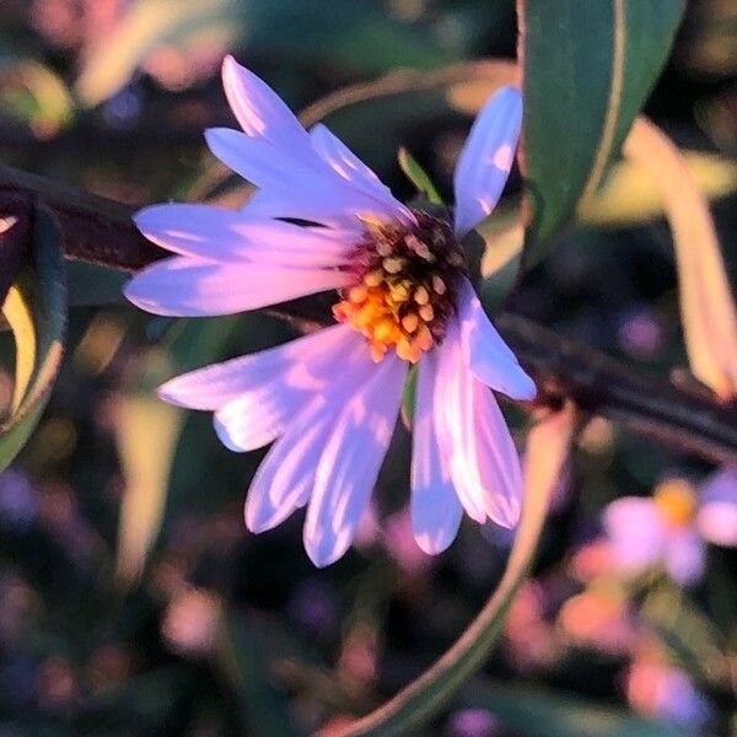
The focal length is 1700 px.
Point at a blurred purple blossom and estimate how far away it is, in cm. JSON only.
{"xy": [673, 526], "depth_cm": 16.0}
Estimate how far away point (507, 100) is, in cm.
8.5
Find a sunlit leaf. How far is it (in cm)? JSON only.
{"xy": [143, 475], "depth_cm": 14.8}
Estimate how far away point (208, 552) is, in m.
0.184
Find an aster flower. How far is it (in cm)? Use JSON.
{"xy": [369, 334], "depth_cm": 9.4}
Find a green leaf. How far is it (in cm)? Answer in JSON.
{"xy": [500, 601], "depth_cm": 10.4}
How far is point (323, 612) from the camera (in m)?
0.183
